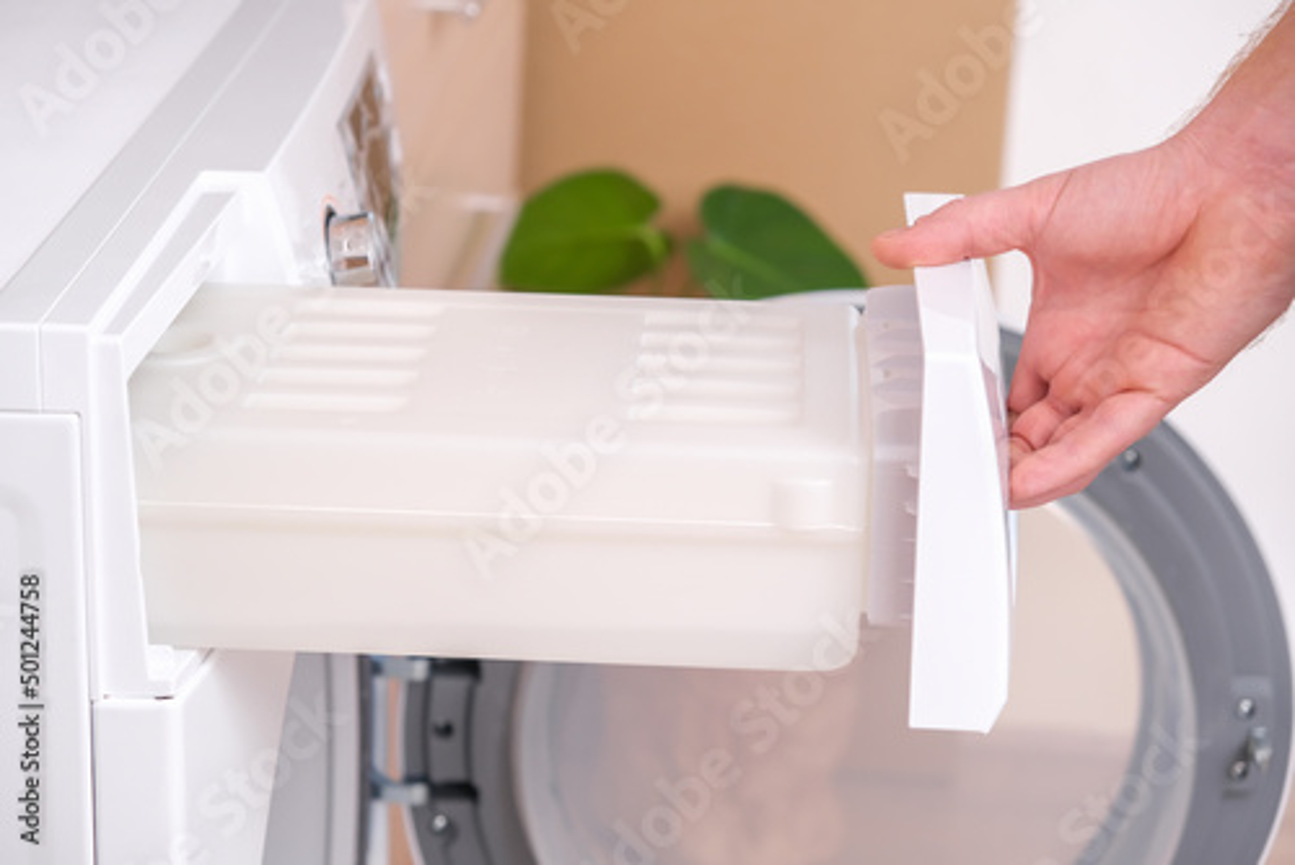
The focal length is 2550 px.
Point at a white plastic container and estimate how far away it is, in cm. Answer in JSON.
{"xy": [573, 483], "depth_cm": 90.3}
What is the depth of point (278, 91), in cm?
110.5
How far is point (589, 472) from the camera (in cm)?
90.5
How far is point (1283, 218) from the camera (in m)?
1.096
